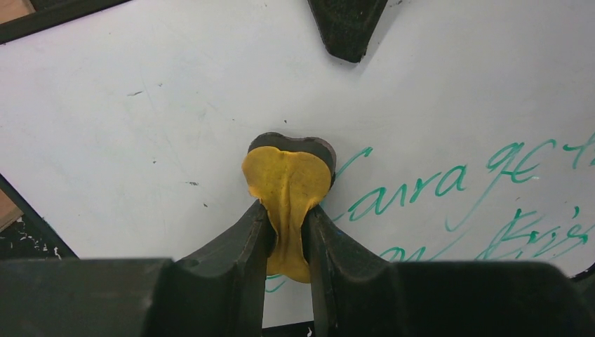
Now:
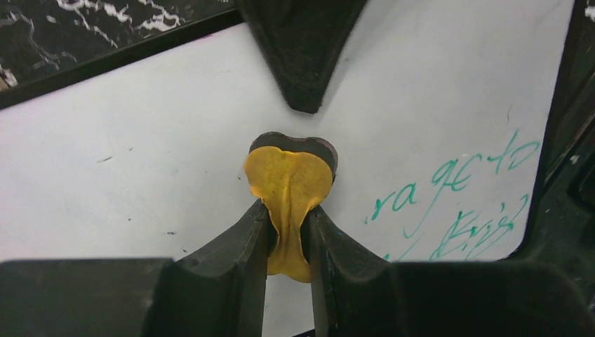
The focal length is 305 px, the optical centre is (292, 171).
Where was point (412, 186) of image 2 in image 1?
[462, 168]
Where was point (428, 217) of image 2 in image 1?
[477, 210]
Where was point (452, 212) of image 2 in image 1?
[509, 208]
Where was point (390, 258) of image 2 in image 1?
[426, 253]
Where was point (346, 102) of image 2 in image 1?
[392, 54]
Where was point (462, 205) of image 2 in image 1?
[523, 201]
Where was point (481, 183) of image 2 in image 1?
[551, 177]
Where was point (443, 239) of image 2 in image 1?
[494, 240]
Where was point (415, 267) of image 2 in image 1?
on the gripper
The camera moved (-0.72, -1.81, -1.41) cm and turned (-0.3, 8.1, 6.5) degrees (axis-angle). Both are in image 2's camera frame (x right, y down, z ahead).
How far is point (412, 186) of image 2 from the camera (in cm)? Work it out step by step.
Match in image 1: (462, 168)
Lens distortion: small
Without the rotation = (462, 168) rotated by (0.3, -8.1, -6.5) degrees = (408, 151)
Parallax in y = 151 - 186 = -35 px
Pixels from centre = 151 - 171 = -20 px
Depth = (focal length * move down - pixels from centre * move ahead) / parallax = (305 * (-1.81) - (-20) * (-1.41)) / (-35) = (-552.05 - 28.2) / (-35) = -580.25 / (-35) = 16.6 cm
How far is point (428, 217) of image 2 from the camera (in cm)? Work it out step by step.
Match in image 1: (477, 210)
Lens distortion: small
Without the rotation = (477, 210) rotated by (0.3, -8.1, -6.5) degrees = (425, 188)
Parallax in y = 188 - 217 = -29 px
Pixels from centre = 188 - 171 = 17 px
Depth = (focal length * move down - pixels from centre * move ahead) / parallax = (305 * (-1.81) - 17 * (-1.41)) / (-29) = (-552.05 - (-23.97)) / (-29) = -528.08 / (-29) = 18.2 cm
